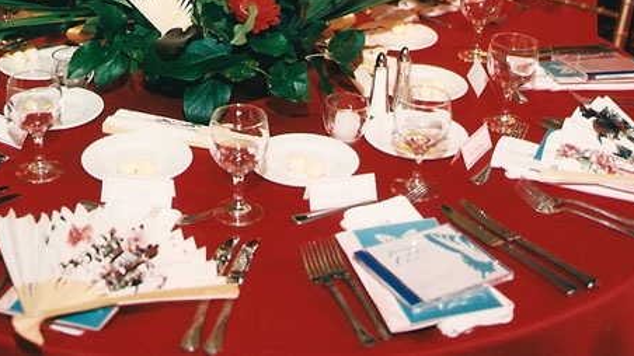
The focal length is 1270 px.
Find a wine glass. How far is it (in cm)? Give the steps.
Pixel: (239, 156)
Endpoints: (237, 226), (239, 104)
Span in the image = sqrt((239 - 237)^2 + (226 - 104)^2) = 122 px
Real span: about 16.1 cm
Depth = focal length * real span / span in the image = 1270 * 16.1 / 122 = 167.6 cm
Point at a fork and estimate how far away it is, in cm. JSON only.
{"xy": [588, 215], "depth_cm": 170.8}
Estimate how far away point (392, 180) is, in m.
1.789
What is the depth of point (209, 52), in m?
1.882
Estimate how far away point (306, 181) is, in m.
1.766
